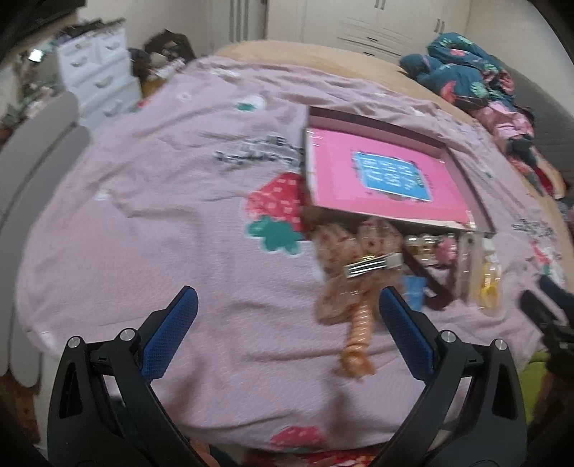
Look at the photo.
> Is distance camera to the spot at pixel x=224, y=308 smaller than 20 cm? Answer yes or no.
Yes.
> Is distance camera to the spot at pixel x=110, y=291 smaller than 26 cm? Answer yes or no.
Yes.
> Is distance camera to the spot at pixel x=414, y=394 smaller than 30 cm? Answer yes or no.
Yes.
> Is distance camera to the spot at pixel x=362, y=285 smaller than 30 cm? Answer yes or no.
Yes.
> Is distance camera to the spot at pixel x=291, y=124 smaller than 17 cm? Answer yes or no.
No.
